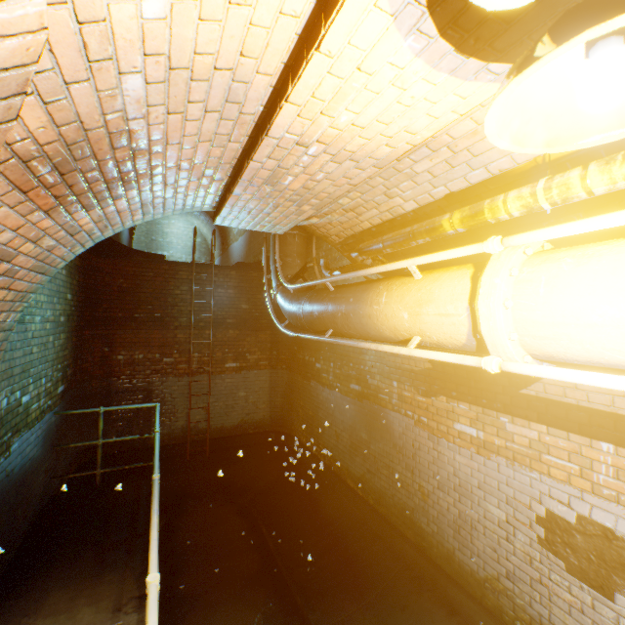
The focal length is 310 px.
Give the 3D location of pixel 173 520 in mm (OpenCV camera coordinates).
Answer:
(-2522, 3779, 5664)

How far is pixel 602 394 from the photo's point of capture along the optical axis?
240cm

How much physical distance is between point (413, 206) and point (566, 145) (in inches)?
67.9

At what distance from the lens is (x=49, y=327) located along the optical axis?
4.38 meters

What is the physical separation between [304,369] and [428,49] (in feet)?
22.6

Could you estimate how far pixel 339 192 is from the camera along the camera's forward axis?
8.23ft

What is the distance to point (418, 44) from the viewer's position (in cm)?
114

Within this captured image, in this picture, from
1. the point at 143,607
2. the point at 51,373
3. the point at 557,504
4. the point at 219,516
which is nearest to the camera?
the point at 557,504

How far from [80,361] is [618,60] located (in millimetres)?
7610

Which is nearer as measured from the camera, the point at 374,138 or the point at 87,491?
the point at 374,138

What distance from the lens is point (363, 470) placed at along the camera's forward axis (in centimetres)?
532

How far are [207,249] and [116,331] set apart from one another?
52.9 feet

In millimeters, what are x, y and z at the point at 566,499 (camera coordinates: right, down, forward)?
(2177, 1600, 2674)

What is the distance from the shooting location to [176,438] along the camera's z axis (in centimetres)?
736

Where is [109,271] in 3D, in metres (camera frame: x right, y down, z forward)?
(-4.36, -0.87, 6.72)

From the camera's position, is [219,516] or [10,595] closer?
[10,595]

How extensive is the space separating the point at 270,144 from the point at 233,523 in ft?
20.4

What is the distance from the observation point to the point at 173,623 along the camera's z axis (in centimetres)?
378

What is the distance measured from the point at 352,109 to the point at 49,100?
1.22 meters

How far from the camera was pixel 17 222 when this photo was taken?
169 cm

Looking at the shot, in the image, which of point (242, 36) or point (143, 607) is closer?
point (242, 36)

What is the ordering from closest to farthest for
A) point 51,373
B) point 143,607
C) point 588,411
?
1. point 588,411
2. point 143,607
3. point 51,373

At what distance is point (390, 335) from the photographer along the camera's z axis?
2016mm
